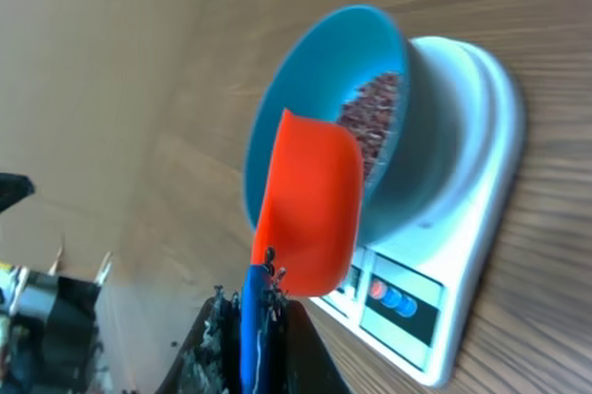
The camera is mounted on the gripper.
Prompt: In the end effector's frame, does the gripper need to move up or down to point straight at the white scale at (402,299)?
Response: down

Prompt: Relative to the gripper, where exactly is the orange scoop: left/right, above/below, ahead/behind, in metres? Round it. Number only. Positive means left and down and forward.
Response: [-0.01, +0.00, +0.05]

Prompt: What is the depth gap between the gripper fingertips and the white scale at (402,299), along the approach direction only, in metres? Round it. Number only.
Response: 0.16

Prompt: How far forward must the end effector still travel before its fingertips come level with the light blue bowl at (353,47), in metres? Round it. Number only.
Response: 0.27

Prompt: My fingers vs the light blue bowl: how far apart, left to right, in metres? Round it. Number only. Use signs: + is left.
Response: -0.06

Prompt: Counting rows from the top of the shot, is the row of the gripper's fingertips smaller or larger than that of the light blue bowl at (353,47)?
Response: larger

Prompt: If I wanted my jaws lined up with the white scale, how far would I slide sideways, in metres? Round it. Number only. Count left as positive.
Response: -0.09

